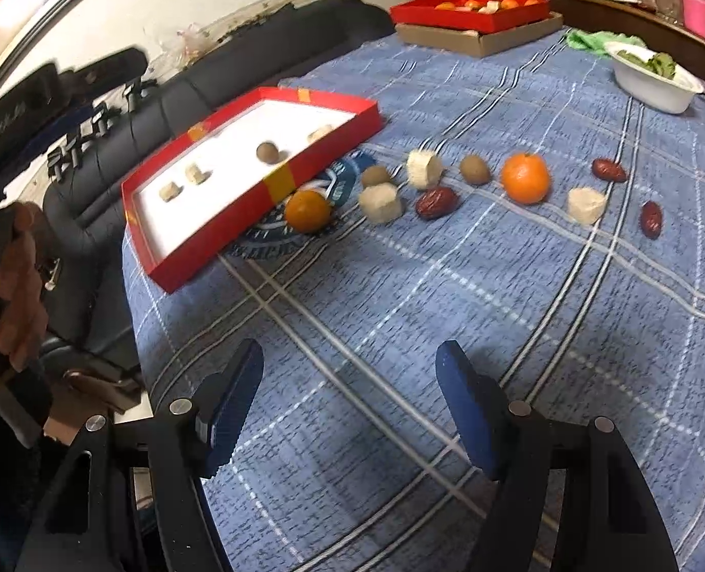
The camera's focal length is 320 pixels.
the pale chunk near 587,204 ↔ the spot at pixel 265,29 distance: 54.7 inches
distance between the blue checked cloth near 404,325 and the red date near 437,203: 3.3 inches
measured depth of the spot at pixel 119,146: 36.5 inches
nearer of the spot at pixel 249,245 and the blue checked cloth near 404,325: the blue checked cloth near 404,325
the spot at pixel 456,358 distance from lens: 3.9 inches
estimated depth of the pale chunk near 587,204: 6.0 inches
